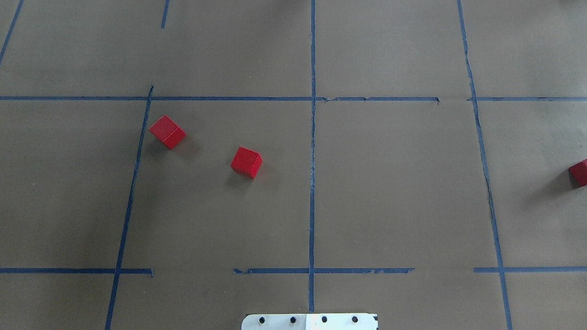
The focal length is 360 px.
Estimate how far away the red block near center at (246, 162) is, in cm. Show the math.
Edges: (234, 155), (259, 168)
True span ≈ 6.2 cm
Apparent span = sqrt((259 - 234)^2 + (168 - 155)^2) = 28 px
Distance from the camera = focal length * true span / apparent span = 360 * 6.2 / 28 = 79.7 cm
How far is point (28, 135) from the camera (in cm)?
85.8
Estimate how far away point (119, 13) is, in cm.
98.2
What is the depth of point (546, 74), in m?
0.93
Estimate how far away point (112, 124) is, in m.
0.86
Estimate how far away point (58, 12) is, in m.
0.98
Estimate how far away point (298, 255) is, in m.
0.77
